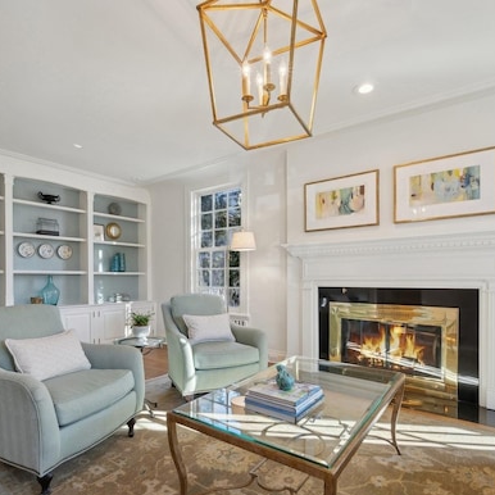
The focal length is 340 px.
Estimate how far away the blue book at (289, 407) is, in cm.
160.6
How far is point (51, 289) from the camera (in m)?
4.488
